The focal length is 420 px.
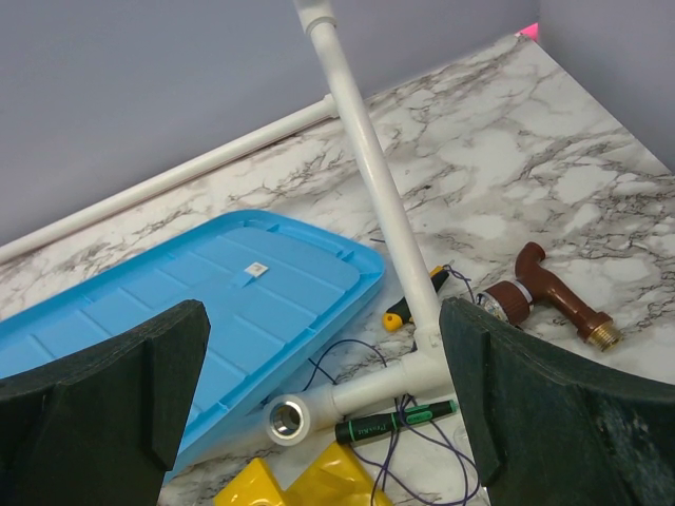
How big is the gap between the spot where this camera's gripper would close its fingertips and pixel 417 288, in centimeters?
20.4

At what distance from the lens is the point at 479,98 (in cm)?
52.2

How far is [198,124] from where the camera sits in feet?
1.935

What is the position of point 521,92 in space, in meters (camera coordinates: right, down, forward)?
(0.222, -0.200, 0.503)

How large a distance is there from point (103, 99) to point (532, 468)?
0.627 meters

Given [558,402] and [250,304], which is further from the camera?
[250,304]

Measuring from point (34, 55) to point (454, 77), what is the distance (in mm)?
525

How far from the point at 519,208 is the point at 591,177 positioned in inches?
2.94

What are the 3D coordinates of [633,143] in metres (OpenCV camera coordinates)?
(0.294, -0.112, 0.410)

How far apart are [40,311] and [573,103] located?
0.591 metres

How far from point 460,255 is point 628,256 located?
0.140 meters

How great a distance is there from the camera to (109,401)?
86mm

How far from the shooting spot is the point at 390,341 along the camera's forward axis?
1.255 ft

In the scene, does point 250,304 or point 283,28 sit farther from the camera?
point 283,28

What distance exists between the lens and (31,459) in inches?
2.55

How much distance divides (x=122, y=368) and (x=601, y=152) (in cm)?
47.1

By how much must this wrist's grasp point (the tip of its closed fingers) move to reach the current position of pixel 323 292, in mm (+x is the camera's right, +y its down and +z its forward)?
(-10, 15, 240)

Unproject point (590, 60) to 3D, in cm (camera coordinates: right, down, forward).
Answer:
(29.7, -23.2, 48.7)

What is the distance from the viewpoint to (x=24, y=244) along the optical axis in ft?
2.197

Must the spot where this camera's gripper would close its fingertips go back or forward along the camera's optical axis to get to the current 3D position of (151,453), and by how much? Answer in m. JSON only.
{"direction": "back", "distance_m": 0.045}

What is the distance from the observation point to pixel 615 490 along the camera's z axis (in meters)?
0.061

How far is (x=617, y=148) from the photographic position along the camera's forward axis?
414 millimetres

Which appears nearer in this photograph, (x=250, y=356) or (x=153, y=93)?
(x=250, y=356)

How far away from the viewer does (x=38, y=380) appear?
0.079 metres

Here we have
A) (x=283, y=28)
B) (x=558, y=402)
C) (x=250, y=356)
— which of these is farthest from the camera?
(x=283, y=28)

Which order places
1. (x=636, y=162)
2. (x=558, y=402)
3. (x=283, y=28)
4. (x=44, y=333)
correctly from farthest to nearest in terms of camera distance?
1. (x=283, y=28)
2. (x=636, y=162)
3. (x=44, y=333)
4. (x=558, y=402)

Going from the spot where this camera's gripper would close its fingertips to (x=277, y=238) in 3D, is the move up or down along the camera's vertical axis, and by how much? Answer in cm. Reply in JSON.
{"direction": "up", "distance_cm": 3.9}
